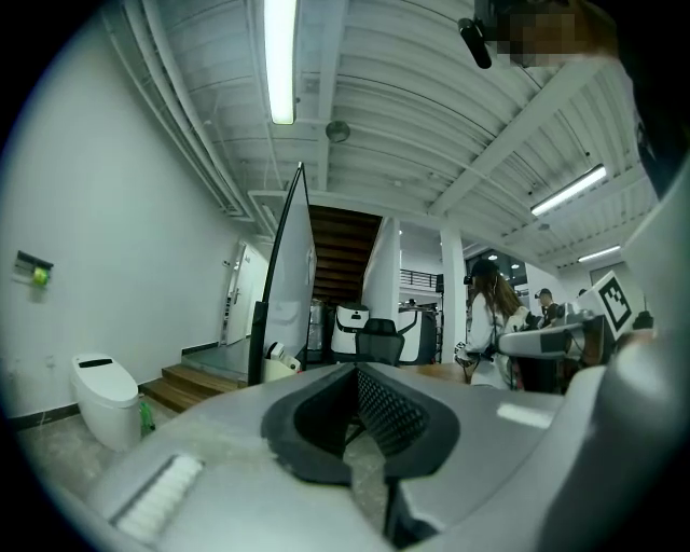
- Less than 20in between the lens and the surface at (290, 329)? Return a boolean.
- false
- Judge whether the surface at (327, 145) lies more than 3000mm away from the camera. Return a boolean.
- false
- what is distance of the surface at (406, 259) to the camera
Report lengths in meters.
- 3.775m
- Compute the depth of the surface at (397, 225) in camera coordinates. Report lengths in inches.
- 87.3in
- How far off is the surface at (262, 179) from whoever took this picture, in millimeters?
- 1935mm
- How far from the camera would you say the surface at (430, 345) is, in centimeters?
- 214.7cm
